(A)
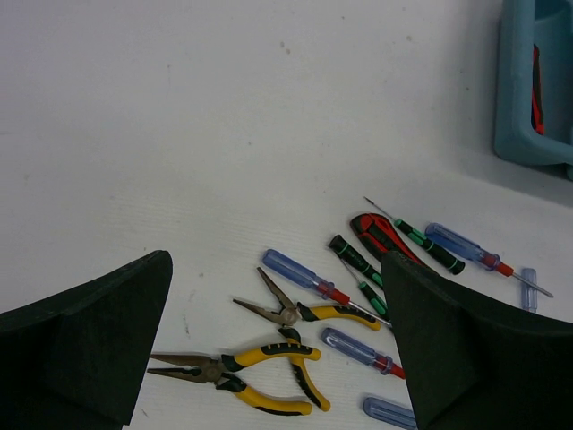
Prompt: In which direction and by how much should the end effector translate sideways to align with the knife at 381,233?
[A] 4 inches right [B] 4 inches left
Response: A

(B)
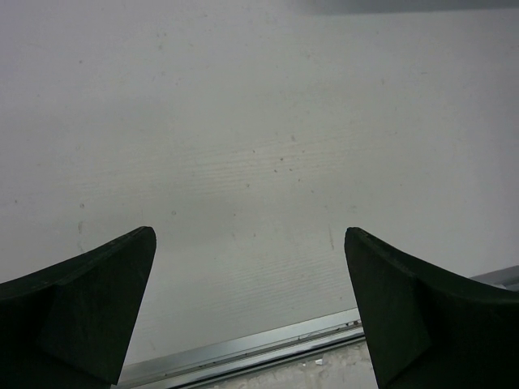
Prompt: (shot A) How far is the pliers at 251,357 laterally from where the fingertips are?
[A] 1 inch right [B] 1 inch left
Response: B

